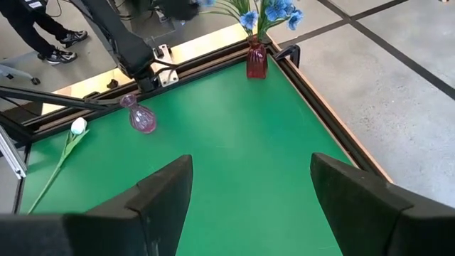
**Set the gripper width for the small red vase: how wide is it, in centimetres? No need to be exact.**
roughly 5 cm

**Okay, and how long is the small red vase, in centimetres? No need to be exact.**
roughly 11 cm

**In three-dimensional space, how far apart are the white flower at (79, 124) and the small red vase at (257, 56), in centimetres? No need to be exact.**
roughly 49 cm

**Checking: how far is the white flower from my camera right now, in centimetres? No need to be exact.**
roughly 61 cm

